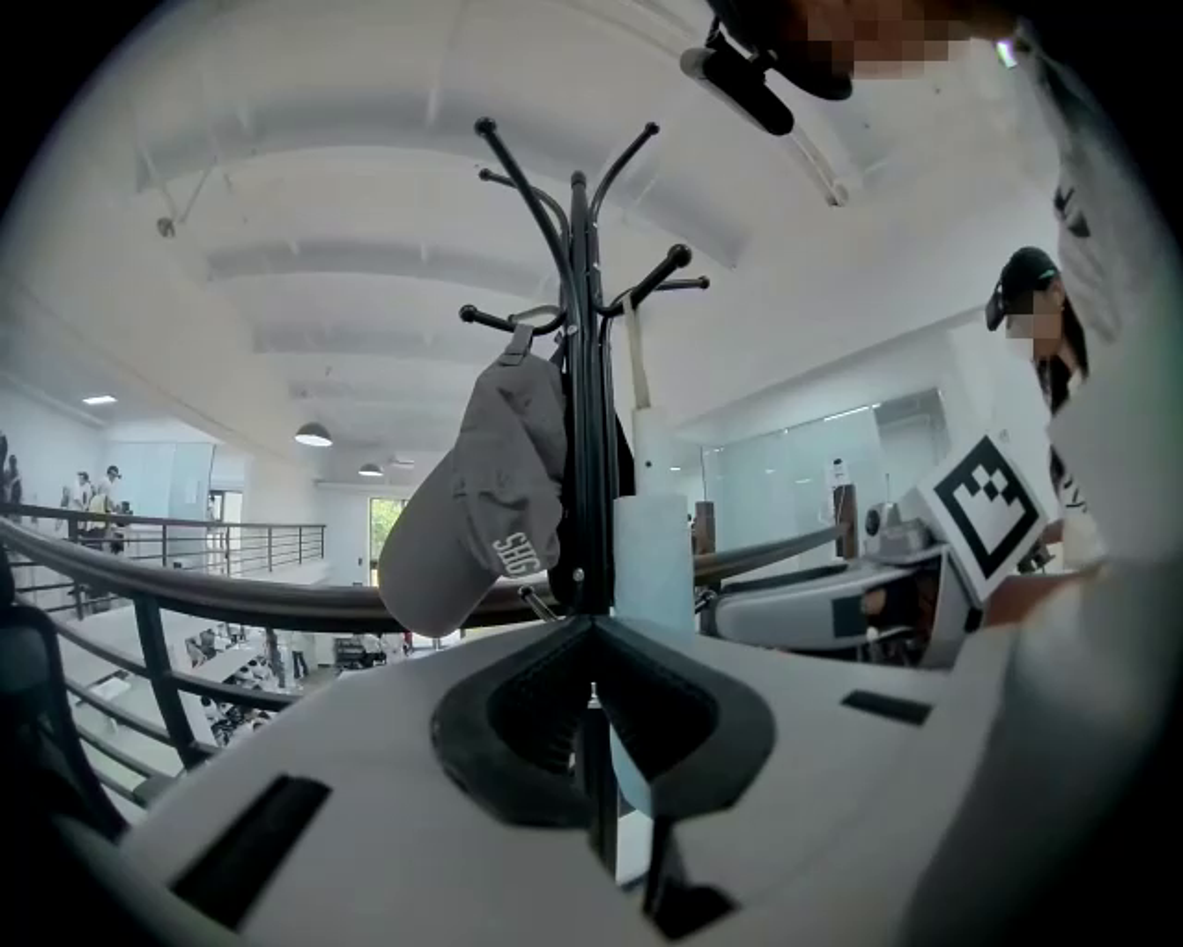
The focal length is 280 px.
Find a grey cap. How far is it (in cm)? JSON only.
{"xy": [487, 489], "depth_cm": 18.6}
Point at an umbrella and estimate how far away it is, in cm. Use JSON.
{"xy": [651, 557], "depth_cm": 18.9}
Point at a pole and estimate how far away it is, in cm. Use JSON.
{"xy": [586, 407], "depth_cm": 26.0}
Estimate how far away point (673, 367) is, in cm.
302.3
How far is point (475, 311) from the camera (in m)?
0.270
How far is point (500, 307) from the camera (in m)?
3.025
